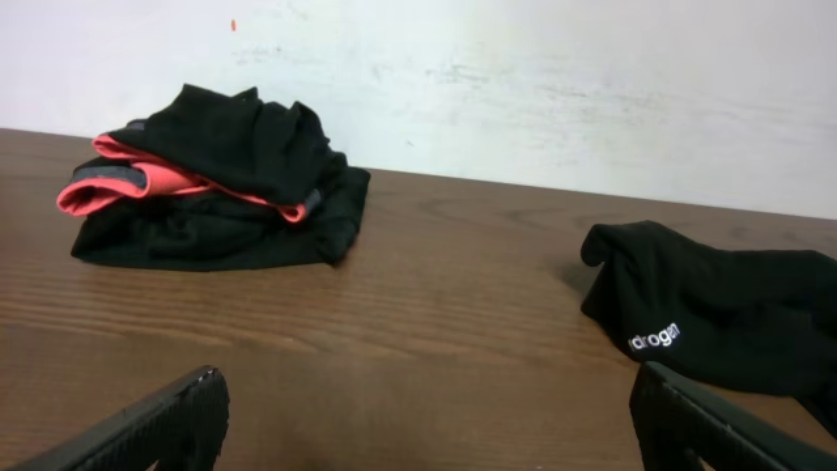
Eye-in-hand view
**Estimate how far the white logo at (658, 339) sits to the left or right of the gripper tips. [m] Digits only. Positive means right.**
0.188

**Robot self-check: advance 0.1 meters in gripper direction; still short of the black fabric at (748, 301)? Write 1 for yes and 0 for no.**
1

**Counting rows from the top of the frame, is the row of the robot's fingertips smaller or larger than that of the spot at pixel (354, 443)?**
smaller

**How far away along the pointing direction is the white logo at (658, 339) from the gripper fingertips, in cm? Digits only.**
19.4

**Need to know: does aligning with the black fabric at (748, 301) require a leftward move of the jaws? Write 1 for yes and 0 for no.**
0

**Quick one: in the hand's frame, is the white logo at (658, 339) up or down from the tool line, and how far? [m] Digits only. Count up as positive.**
-0.149

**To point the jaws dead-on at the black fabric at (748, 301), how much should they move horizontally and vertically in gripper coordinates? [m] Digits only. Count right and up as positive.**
0.269, -0.128

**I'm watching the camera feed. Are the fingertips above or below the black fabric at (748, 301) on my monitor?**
below

